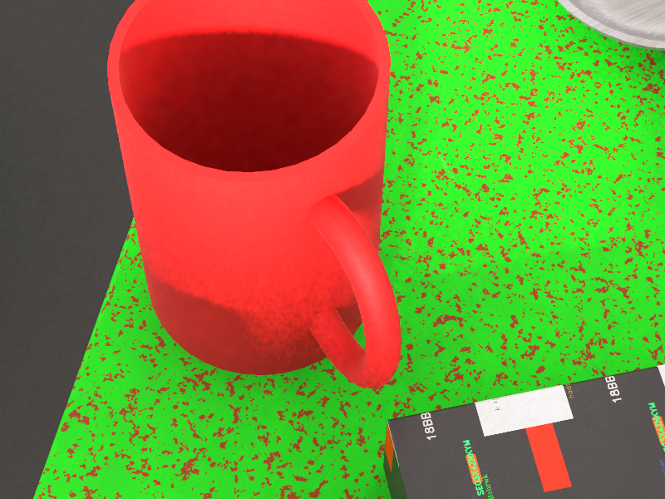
<question>Check if pixel column 155, row 384 is closer to camera than the mug at column 268, row 229.</question>
<answer>No</answer>
<question>Check if pixel column 167, row 185 is closer to camera than pixel column 92, row 193.</question>
<answer>Yes</answer>
<question>What's the range from the camera to pixel column 238, row 232?</question>
<answer>That's 43.4 cm.</answer>
<question>Measure the straight-line distance from pixel column 435, row 442 to the mug at column 268, row 229.</question>
<answer>It's about 8.1 cm.</answer>
<question>What's the z-distance of pixel column 435, row 442 from the camera?</question>
<answer>Around 46.1 cm.</answer>
